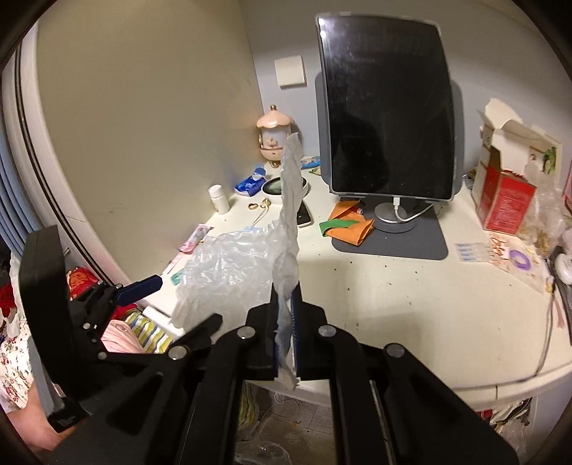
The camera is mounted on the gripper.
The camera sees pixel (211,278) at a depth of 17.7 cm.
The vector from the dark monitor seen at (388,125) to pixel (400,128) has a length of 2.0 cm.
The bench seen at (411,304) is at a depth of 24.4 cm.
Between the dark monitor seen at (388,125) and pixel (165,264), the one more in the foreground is the dark monitor seen at (388,125).
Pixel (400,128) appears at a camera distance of 26.8 cm.
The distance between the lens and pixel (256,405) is 64.9 cm.
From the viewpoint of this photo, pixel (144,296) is 18.2 cm away.
